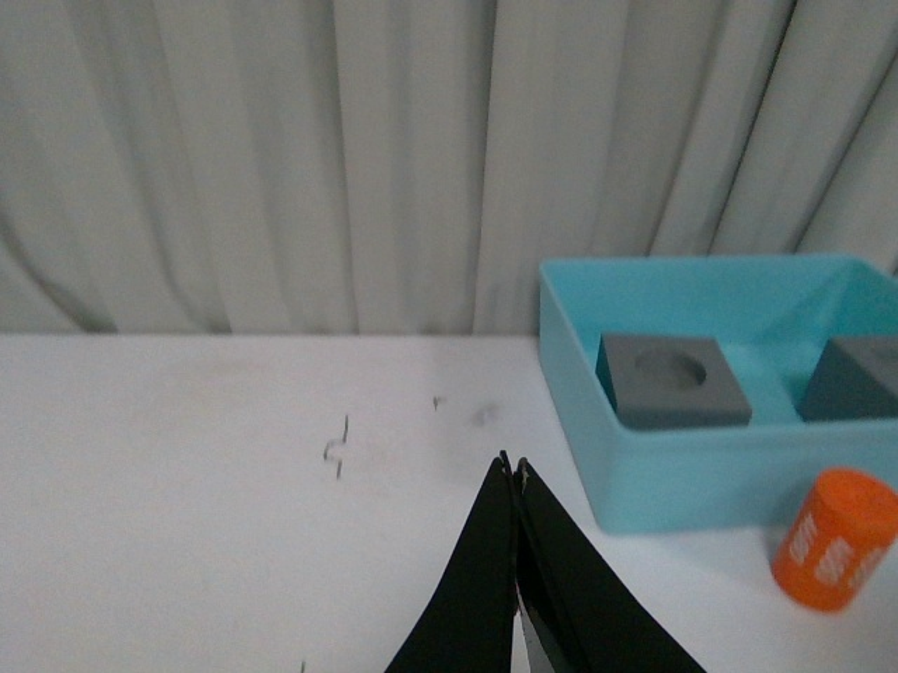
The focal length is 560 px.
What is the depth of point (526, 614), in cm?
8.4
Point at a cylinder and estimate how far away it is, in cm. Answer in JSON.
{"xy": [835, 540], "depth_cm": 31.1}
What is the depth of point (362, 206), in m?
0.496
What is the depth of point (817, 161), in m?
0.482
